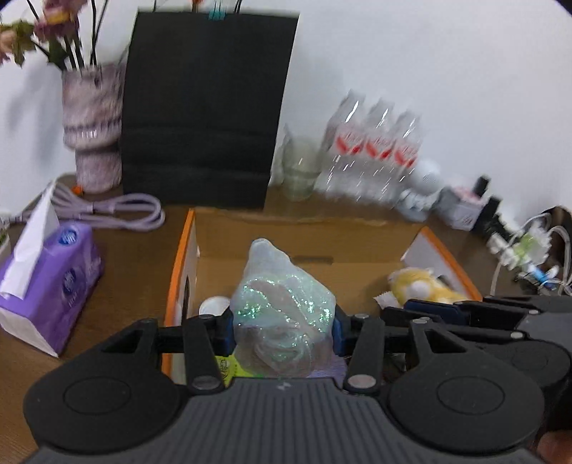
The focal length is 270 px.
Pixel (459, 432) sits 35 millimetres from the camera.
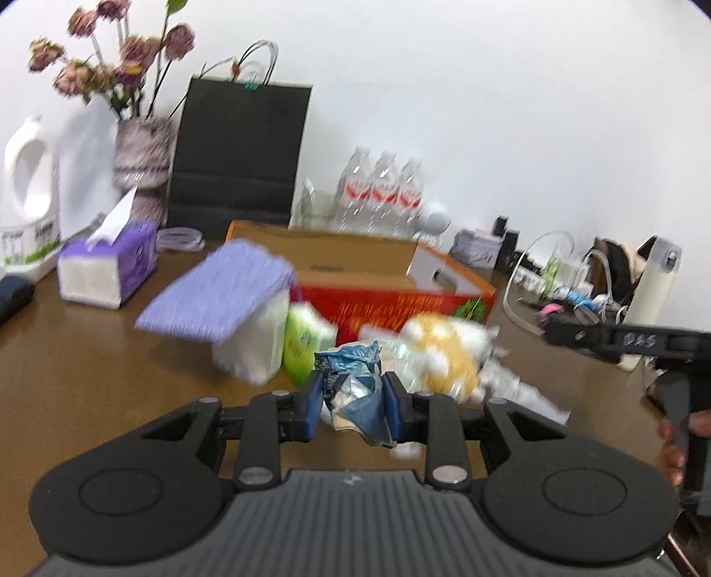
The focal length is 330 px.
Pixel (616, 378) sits 387 millimetres from the camera.
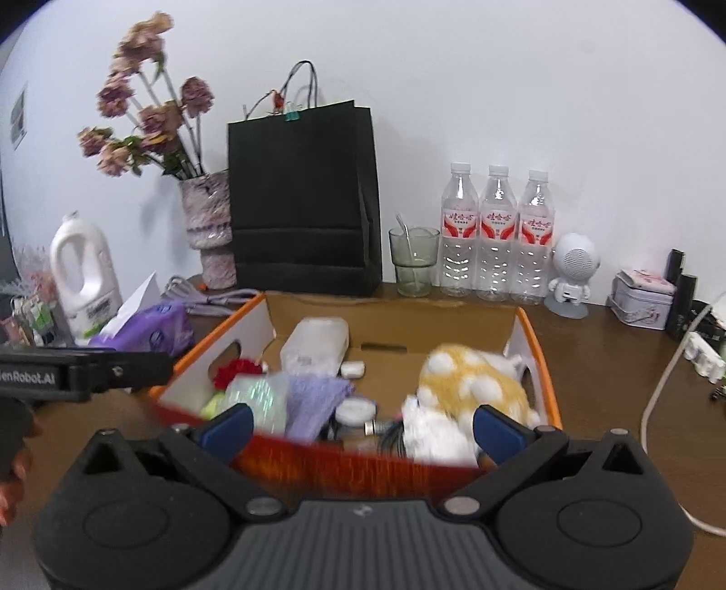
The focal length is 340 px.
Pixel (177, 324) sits 416 millimetres from the camera.
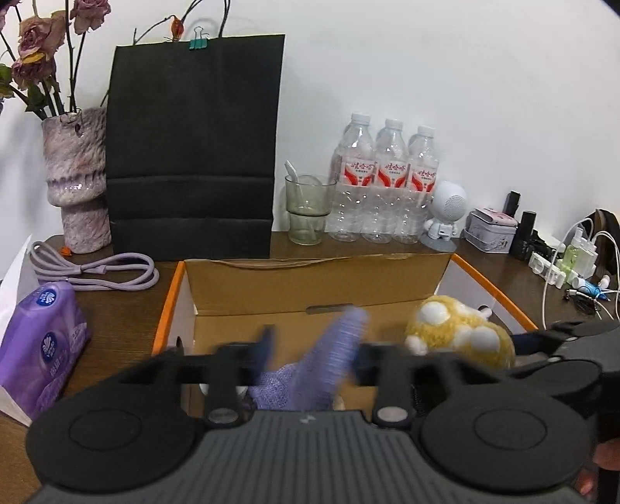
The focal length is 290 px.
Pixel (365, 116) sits 422 millimetres from the camera.
